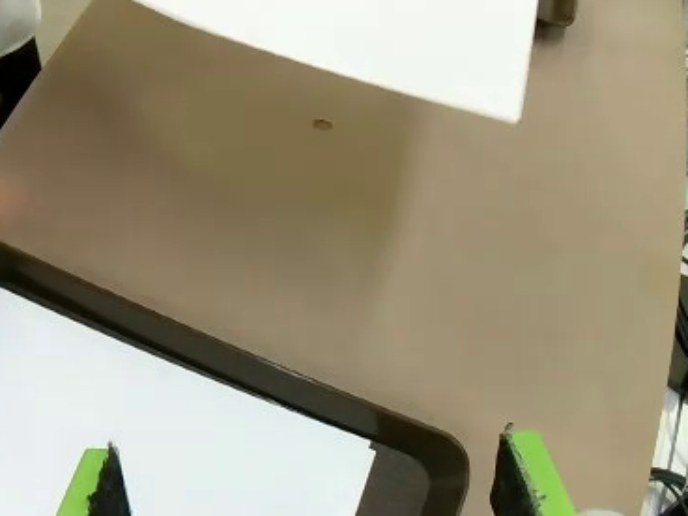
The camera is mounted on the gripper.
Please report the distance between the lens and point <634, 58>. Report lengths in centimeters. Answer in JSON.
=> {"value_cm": 68.2}
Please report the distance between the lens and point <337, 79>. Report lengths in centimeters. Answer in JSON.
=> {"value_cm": 57.6}
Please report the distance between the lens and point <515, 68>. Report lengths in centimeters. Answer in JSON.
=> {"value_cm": 27.0}
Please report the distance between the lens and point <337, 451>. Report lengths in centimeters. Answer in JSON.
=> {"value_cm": 45.4}
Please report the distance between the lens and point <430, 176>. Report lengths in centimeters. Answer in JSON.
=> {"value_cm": 55.9}
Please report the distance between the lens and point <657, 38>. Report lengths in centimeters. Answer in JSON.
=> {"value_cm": 70.7}
